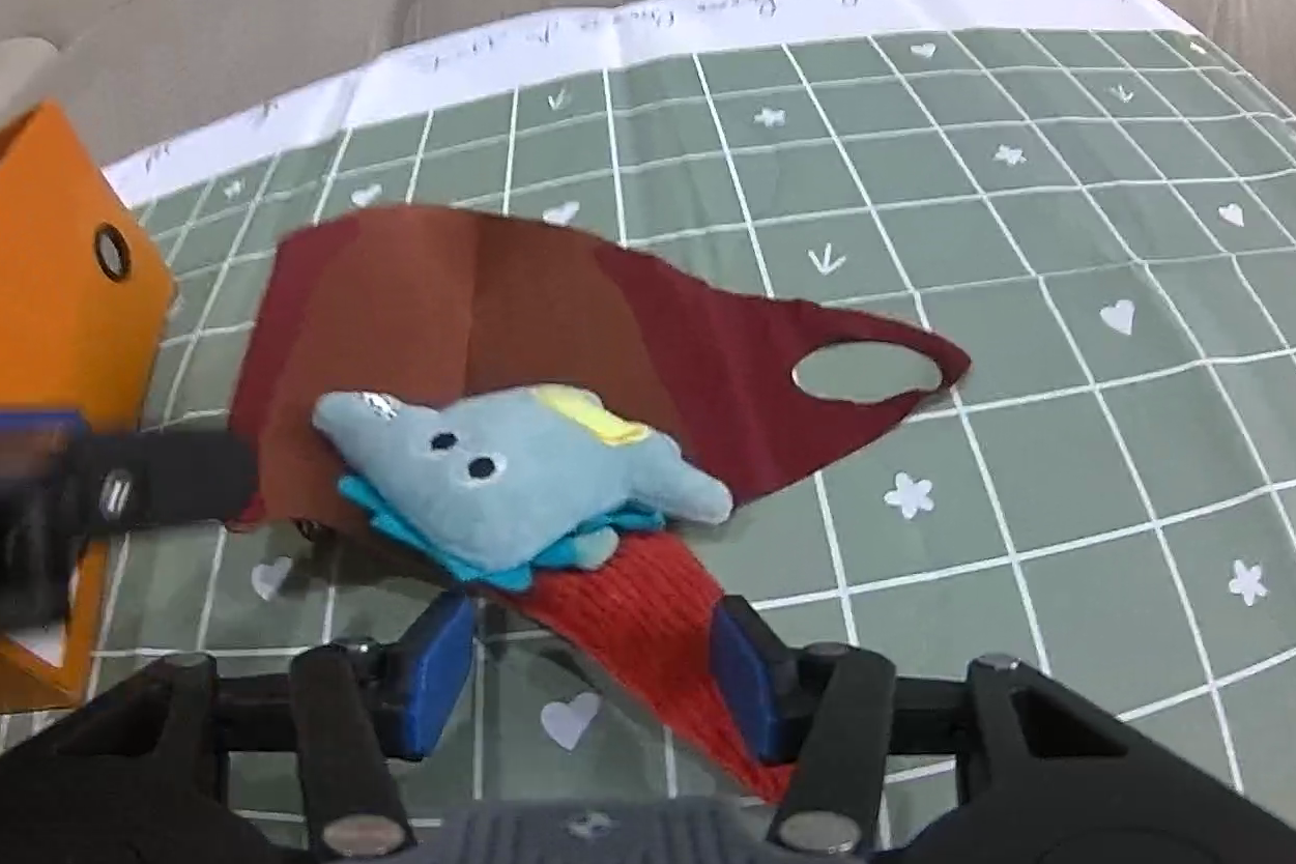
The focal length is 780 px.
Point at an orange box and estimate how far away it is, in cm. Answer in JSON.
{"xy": [10, 283], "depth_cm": 20.5}
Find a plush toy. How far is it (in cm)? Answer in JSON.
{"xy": [505, 484], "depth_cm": 16.0}
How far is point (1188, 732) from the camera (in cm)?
13.4
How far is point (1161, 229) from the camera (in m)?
0.227
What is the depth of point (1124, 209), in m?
0.236
